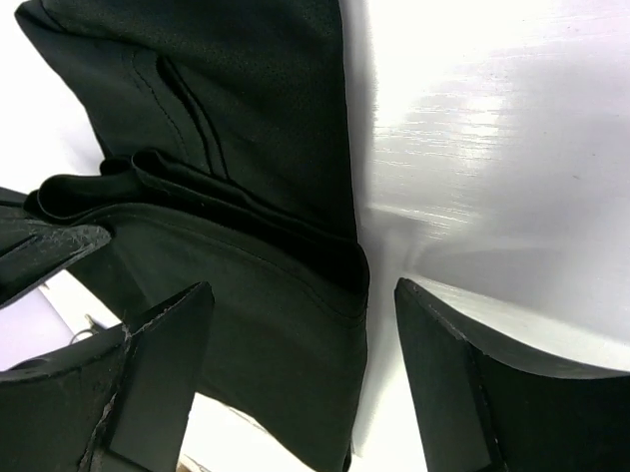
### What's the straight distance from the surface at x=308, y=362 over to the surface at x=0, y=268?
0.180 meters

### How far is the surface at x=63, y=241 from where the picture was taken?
0.225 meters

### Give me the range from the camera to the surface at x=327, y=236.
0.160 meters

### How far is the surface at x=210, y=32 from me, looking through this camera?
0.131 meters

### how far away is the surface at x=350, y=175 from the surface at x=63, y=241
0.180 meters

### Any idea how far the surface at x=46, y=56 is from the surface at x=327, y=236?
0.158 meters

